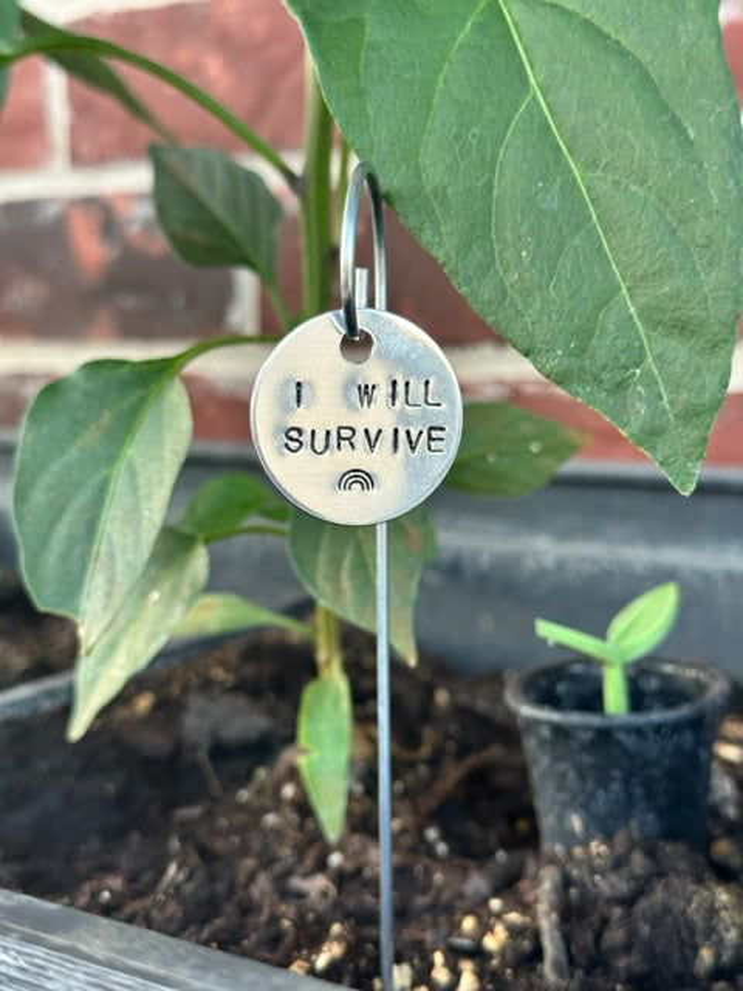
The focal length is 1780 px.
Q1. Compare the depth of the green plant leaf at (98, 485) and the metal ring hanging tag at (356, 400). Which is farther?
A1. the green plant leaf

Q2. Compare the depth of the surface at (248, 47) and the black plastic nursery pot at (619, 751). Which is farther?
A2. the surface at (248, 47)

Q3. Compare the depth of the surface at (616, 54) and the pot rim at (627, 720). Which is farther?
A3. the pot rim at (627, 720)

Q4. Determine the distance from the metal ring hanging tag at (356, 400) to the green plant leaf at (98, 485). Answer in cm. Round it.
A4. around 7 cm

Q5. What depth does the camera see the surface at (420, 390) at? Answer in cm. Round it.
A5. around 27 cm

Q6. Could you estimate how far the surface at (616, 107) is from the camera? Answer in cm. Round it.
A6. around 27 cm

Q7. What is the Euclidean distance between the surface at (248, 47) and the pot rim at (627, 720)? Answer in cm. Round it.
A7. around 24 cm

